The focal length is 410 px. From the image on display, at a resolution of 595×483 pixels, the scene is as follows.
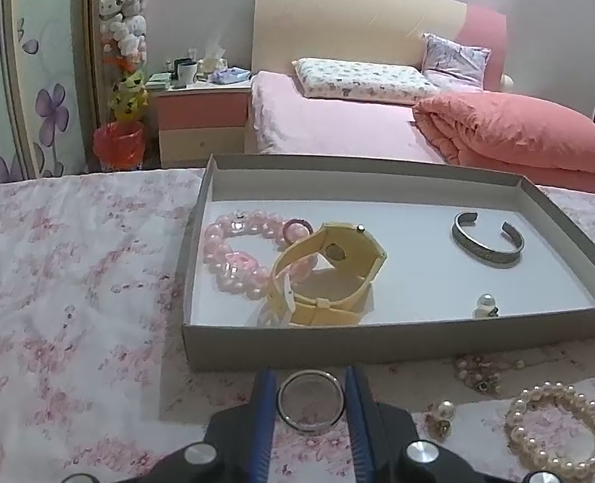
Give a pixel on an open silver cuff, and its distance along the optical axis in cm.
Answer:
(488, 241), 32.9 cm

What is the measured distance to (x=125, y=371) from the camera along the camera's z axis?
0.643 feet

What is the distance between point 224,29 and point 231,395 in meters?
2.098

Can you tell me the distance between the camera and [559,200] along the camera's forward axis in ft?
1.412

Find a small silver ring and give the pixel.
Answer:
(311,399)

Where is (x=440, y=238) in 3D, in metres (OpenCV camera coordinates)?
(0.119, -0.004, 0.323)

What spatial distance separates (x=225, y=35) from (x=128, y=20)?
1.691 feet

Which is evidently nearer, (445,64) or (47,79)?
(47,79)

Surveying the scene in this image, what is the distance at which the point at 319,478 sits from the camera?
157 mm

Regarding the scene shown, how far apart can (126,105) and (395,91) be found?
50.36 inches

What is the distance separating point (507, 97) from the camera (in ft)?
4.038

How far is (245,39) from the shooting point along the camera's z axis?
6.330 ft

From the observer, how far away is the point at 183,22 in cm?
182.4

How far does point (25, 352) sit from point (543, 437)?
30.3 centimetres

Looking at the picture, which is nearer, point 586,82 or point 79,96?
point 79,96

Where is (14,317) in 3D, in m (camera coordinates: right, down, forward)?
(-0.187, 0.045, 0.216)

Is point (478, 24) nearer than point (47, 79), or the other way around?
point (47, 79)

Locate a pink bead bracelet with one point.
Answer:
(233,257)

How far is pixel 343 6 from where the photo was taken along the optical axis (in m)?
1.844

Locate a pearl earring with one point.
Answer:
(486,305)

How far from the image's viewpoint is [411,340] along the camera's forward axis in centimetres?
20.2

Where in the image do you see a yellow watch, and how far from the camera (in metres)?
(330,274), 0.273 metres
